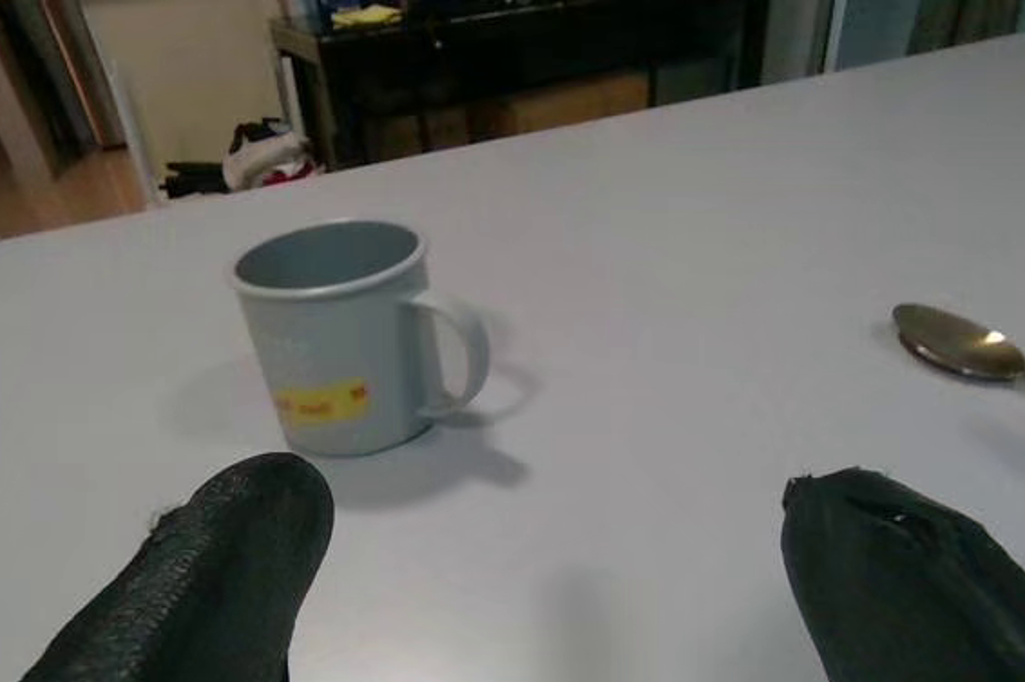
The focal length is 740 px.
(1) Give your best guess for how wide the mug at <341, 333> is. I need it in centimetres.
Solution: About 7.9 centimetres, judging by the image.
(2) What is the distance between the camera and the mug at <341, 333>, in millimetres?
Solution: About 268 millimetres from the camera.
